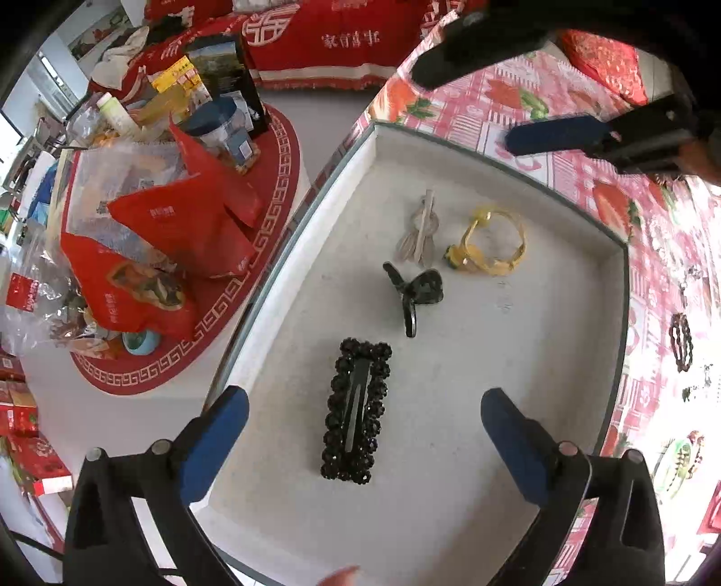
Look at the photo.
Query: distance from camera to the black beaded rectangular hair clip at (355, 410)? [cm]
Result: I'd say 13.4 cm.
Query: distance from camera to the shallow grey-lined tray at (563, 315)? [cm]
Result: I'd say 14.9 cm.
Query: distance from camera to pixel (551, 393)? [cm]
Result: I'd say 13.7 cm.
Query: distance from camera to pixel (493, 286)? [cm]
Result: I'd say 15.5 cm.
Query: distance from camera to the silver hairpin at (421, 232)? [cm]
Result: I'd say 16.6 cm.
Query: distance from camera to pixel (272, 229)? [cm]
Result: I'd say 40.3 cm.
